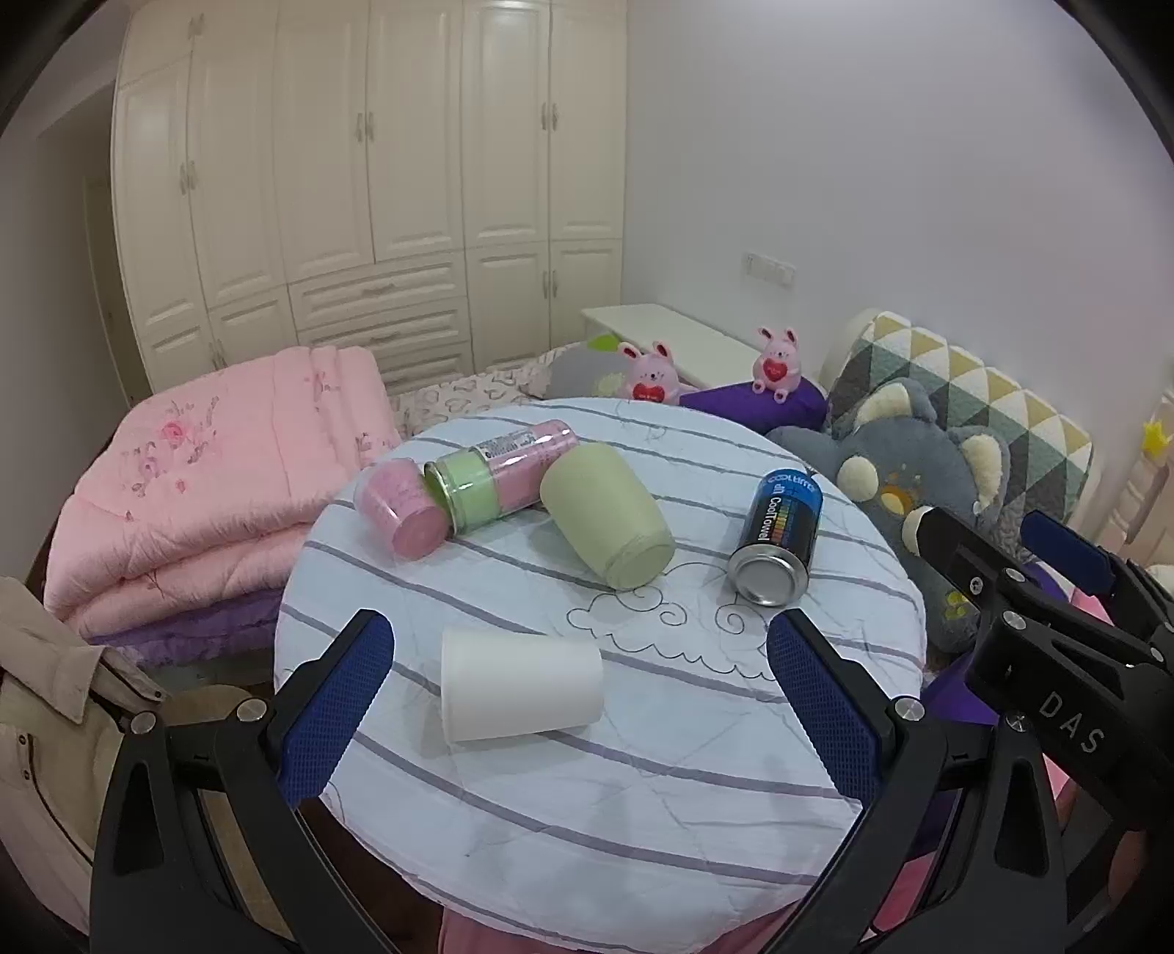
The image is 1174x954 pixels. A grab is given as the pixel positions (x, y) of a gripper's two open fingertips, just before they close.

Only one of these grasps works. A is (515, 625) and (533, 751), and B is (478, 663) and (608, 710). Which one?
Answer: A

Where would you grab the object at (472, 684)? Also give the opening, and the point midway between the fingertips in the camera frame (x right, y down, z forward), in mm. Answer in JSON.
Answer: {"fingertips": [[514, 627], [527, 746]], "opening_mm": 79, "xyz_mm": [-32, 112, 234]}

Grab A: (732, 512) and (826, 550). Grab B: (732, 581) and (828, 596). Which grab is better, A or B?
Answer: A

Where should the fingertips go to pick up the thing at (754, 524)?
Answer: [[732, 520], [823, 550]]

